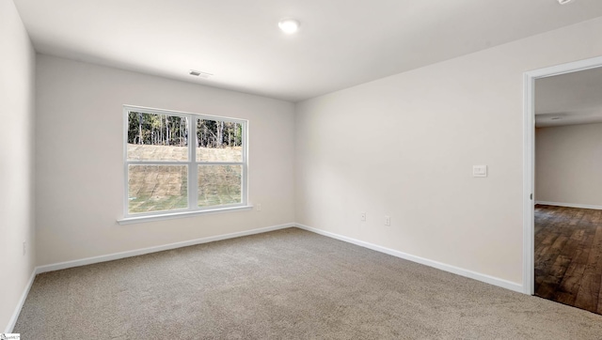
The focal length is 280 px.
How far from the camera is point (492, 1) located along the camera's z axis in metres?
2.12

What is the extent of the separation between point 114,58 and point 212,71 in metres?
1.11

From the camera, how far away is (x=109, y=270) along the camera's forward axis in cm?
325

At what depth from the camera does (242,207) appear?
15.9 feet

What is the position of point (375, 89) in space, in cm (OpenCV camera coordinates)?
(109, -118, 405)

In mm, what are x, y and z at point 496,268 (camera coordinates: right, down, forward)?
(2033, 1024, 2887)

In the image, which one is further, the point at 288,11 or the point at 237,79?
the point at 237,79

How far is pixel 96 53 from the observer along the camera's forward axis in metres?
3.10

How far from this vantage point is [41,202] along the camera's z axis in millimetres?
3150

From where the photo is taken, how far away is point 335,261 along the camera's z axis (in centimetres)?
356

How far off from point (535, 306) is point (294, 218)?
383cm

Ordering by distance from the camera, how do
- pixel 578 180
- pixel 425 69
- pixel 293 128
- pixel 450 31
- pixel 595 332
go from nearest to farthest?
pixel 595 332 < pixel 450 31 < pixel 425 69 < pixel 293 128 < pixel 578 180

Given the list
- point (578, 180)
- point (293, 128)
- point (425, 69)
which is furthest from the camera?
point (578, 180)

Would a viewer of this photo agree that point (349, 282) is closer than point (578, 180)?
Yes

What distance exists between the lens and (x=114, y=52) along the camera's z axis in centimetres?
307

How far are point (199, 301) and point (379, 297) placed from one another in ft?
5.41

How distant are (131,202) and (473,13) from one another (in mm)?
4426

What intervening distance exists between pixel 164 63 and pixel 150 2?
1375mm

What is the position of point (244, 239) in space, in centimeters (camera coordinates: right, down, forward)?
(-95, 116, 464)

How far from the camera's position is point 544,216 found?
666 centimetres

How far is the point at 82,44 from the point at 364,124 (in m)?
3.56

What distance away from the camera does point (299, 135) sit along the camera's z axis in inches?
214

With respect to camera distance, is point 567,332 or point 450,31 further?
point 450,31
